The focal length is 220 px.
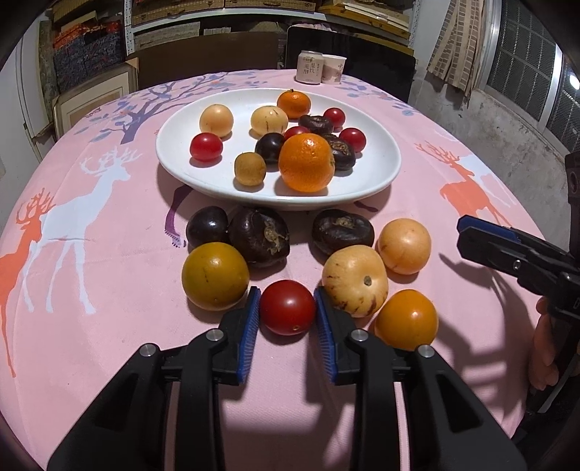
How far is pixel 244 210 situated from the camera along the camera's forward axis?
5.29 inches

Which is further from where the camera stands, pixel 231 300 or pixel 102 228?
pixel 102 228

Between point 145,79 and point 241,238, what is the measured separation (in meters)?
1.380

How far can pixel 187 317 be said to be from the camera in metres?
0.117

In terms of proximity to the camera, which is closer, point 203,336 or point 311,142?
point 203,336

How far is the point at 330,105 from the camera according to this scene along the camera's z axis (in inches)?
11.01

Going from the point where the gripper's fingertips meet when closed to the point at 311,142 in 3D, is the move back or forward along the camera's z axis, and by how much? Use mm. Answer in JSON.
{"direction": "forward", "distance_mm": 20}

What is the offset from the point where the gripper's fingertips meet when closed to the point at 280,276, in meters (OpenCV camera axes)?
(-0.004, -0.011, 0.010)

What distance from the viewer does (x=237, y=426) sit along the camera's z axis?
0.081 m

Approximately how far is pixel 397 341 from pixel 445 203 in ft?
0.642

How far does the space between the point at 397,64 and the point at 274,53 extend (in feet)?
2.895

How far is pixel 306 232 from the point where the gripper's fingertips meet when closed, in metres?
0.055

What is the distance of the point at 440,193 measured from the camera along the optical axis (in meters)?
0.221

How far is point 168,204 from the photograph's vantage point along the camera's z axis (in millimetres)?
171

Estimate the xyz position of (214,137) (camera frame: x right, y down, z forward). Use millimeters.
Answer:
(-67, -94, 184)

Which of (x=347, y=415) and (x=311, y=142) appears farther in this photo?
(x=311, y=142)

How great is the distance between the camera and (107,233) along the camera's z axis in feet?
0.472

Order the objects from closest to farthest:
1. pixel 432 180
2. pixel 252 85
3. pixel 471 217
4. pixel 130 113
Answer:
pixel 471 217
pixel 432 180
pixel 130 113
pixel 252 85

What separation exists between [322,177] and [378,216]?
0.215 feet

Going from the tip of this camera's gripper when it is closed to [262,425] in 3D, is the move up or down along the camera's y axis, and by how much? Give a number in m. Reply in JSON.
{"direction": "down", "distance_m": 0.061}

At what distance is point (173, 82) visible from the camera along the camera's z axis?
44.9cm

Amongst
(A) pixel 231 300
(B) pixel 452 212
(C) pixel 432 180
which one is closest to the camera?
(A) pixel 231 300

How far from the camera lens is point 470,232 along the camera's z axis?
0.093m

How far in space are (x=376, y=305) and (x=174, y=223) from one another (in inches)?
5.99

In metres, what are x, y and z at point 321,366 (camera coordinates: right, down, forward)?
(0.019, 0.070, 0.107)

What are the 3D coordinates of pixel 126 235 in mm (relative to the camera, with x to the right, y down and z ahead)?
(-128, -2, 145)

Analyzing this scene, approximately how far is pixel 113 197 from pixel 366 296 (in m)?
0.234
